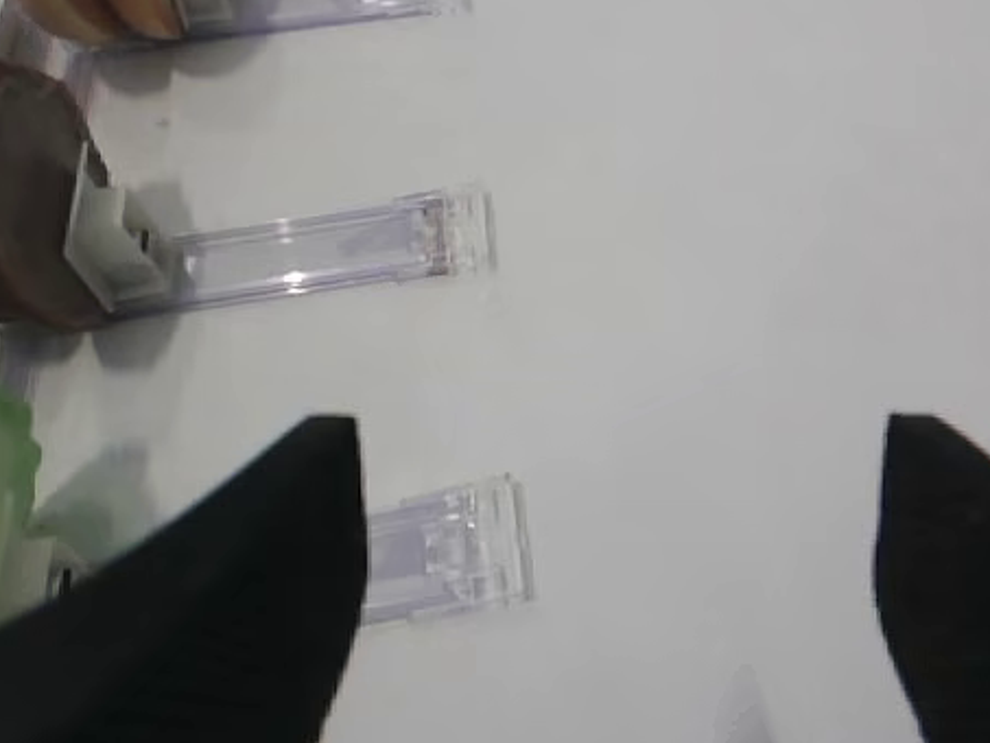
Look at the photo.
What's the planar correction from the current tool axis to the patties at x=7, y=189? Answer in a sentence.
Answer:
In the gripper's own frame, pointing the fingers straight at the patties at x=7, y=189 calls for a shift of 0.190m to the left and 0.033m down.
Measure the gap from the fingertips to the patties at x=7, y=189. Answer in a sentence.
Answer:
The separation between the fingertips and the patties at x=7, y=189 measures 0.290m.
